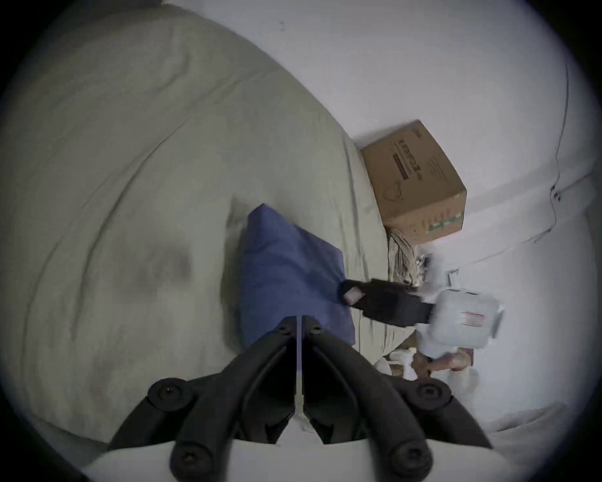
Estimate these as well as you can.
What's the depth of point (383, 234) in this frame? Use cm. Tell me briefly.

From the viewpoint of this photo, point (383, 234) is 81.7 cm away.

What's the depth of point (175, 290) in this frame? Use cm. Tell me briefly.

From the viewpoint of this photo, point (175, 290) is 14.0 cm away.

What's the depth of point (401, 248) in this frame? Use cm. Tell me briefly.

From the viewpoint of this photo, point (401, 248) is 83.7 cm away.

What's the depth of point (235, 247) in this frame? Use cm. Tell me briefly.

From the viewpoint of this photo, point (235, 247) is 20.7 cm away.

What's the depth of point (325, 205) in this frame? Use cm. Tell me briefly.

From the viewpoint of this photo, point (325, 205) is 41.8 cm away.

